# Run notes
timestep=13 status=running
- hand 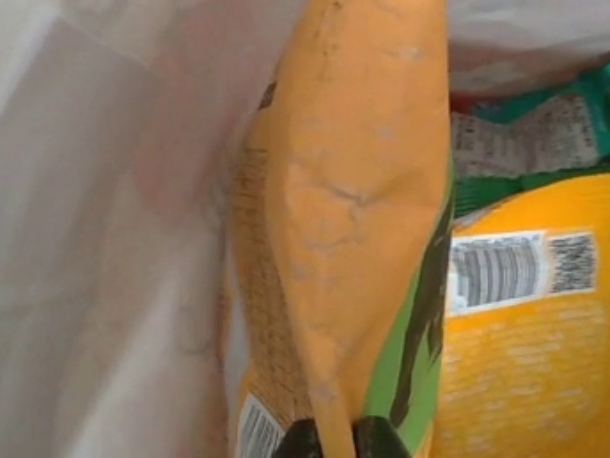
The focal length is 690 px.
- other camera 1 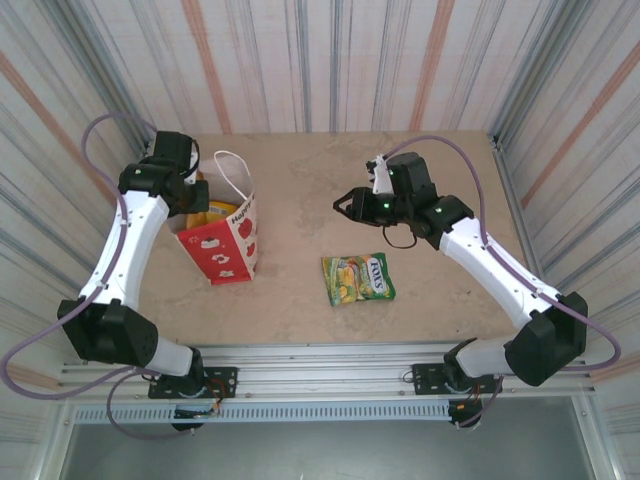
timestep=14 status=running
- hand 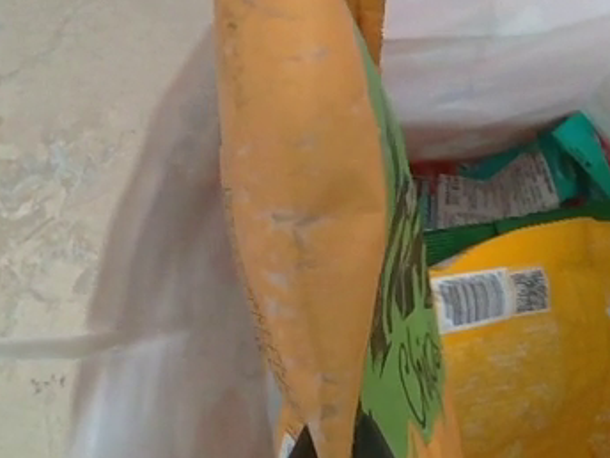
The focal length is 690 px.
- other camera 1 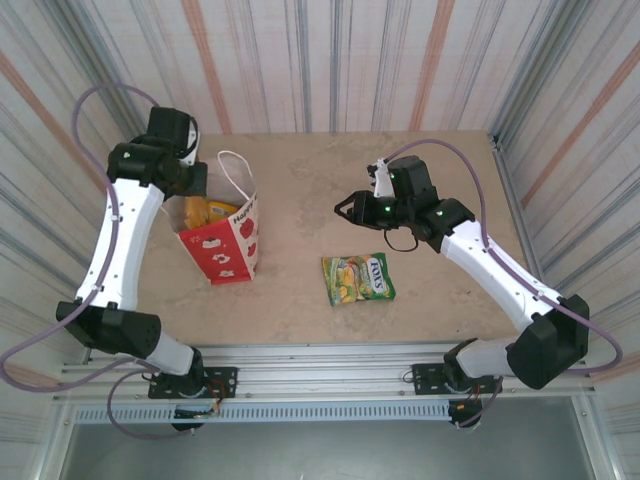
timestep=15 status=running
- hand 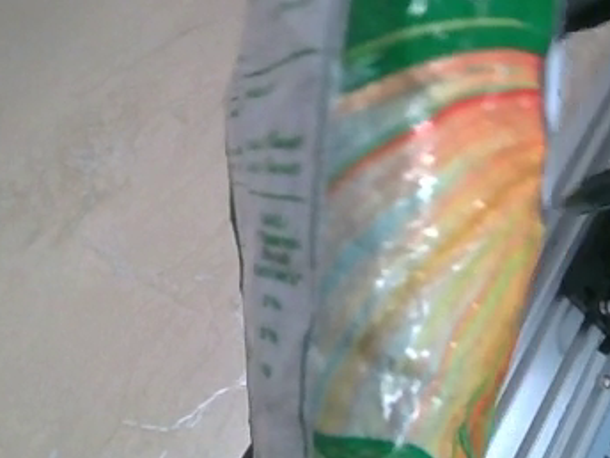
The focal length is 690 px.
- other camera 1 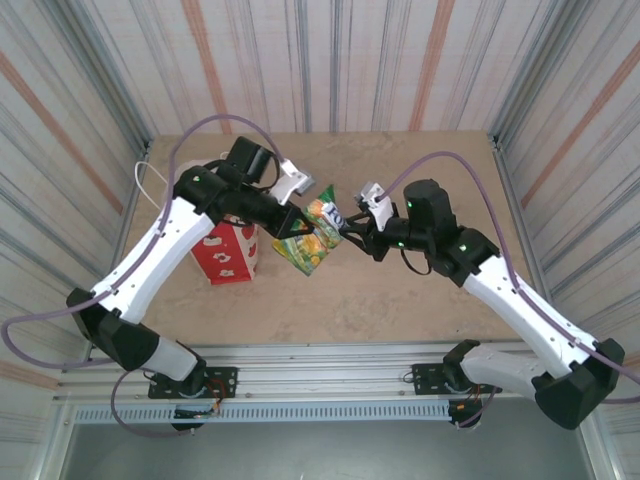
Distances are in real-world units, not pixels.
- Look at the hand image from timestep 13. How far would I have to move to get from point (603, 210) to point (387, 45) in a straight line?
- 11.5 cm
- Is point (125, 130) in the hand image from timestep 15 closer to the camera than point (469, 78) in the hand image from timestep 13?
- no
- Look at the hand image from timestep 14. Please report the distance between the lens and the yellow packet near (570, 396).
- 23.8 cm
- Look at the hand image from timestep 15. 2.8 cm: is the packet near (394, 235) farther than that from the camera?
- yes
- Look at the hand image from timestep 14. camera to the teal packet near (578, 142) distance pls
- 29.6 cm
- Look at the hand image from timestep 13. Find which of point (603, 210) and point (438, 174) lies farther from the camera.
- point (603, 210)
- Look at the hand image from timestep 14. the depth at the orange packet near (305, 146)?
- 9.1 cm
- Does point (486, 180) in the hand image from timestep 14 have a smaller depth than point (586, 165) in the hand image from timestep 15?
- yes
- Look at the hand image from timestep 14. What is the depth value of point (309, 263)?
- 9.0 cm
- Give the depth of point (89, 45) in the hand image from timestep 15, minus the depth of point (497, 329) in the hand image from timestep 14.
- 14.5 cm
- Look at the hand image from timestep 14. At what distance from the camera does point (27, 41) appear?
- 44.4 cm
